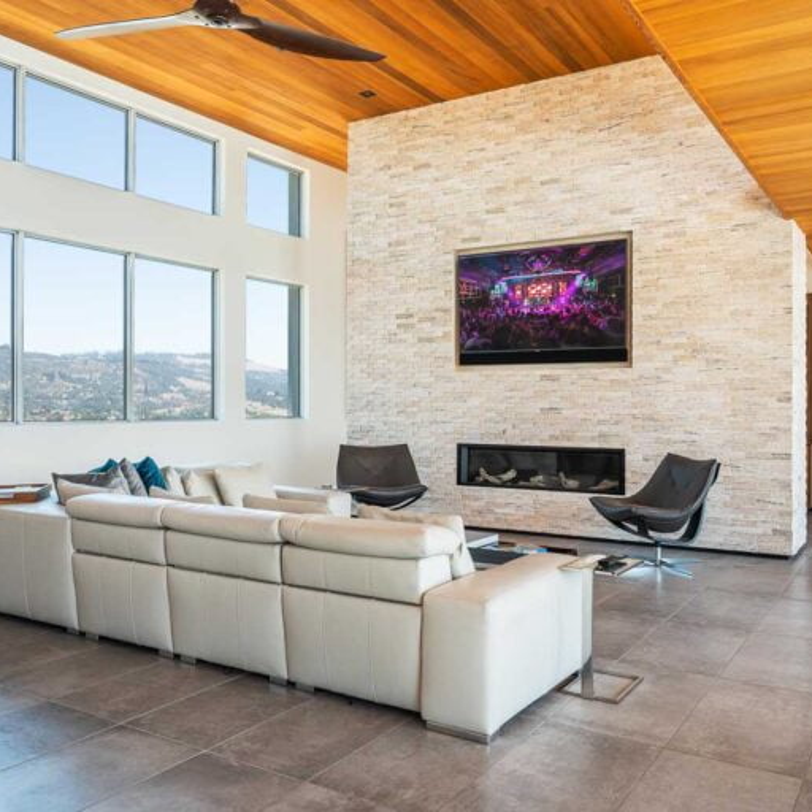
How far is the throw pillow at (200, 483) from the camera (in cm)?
626.2
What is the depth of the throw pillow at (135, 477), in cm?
552.3
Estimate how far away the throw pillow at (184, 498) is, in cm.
467.6
